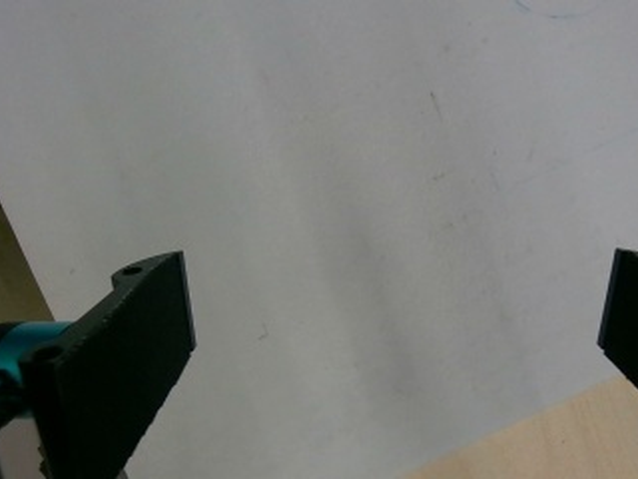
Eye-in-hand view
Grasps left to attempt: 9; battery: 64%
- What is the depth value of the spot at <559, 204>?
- It's 23.1 cm away.
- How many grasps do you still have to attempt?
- I have 9 grasps left to attempt.
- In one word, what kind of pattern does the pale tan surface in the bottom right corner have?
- Woodgrain
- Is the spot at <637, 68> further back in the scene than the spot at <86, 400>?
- Yes
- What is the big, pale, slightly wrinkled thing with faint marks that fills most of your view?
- It looks like a large sheet of paper.
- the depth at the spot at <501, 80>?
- 23.2 cm, roughly.
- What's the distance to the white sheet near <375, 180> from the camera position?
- The white sheet near <375, 180> sits about 23.5 cm away.
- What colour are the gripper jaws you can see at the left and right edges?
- The gripper jaws are black.
